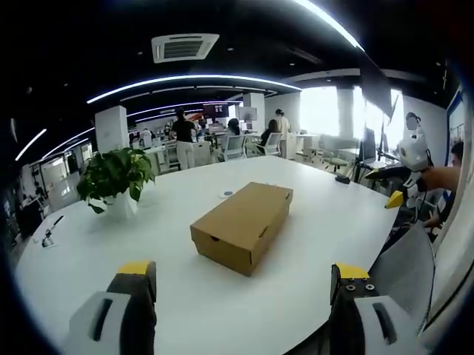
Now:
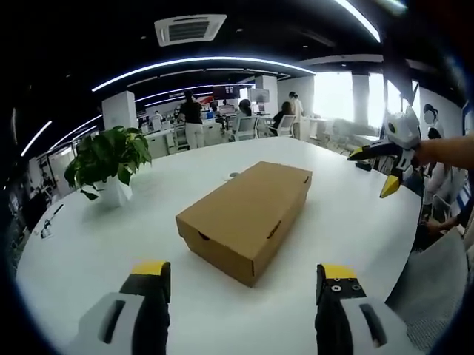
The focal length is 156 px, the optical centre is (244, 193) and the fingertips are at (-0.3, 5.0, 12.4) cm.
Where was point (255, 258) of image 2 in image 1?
[253, 250]
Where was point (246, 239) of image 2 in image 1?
[244, 238]
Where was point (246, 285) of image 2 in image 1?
[245, 275]
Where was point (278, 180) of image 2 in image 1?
[266, 198]
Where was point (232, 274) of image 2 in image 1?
[233, 266]
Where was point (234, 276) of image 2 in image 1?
[234, 268]
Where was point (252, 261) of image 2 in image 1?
[250, 252]
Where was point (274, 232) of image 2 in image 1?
[264, 233]
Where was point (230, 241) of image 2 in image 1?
[234, 240]
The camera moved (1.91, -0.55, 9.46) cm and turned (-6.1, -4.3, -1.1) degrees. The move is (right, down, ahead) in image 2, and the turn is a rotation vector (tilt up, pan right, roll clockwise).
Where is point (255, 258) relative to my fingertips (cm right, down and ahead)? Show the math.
In image 1: (253, 250)
Lens distortion: small
Corrected for the turn = (253, 250) rotated by (6.1, 4.3, 1.1) degrees = (263, 232)
Disparity in y = 232 - 258 = -26 px
Pixels from centre = 232 - 193 = 39 px
Depth = (focal length * move down - pixels from centre * move ahead) / disparity = (156 * (-0.55) - 39 * 9.46) / (-26) = (-85.8 - 368.94) / (-26) = -454.74 / (-26) = 17.5 cm
Right of the camera ≈ 1.4 cm
Down from the camera ≈ 7.8 cm
Offset = (right, down, depth) - fingertips = (1.4, 7.8, 17.5) - (-0.3, 5.0, 12.4) = (1.7, 2.8, 5.1) cm
Is that point where the fingertips would close? no
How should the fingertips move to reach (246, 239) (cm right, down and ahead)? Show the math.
In image 1: (244, 238)
Lens distortion: small
Corrected for the turn = (244, 238) rotated by (6.1, 4.3, 1.1) degrees = (255, 221)
Disparity in y = 221 - 239 = -18 px
Pixels from centre = 221 - 193 = 28 px
Depth = (focal length * move down - pixels from centre * move ahead) / disparity = (156 * (-0.55) - 28 * 9.46) / (-18) = (-85.8 - 264.88) / (-18) = -350.68 / (-18) = 19.5 cm
Right of the camera ≈ 0.2 cm
Down from the camera ≈ 5.9 cm
Offset = (right, down, depth) - fingertips = (0.2, 5.9, 19.5) - (-0.3, 5.0, 12.4) = (0.5, 0.9, 7.1) cm
Is that point where the fingertips would close? no
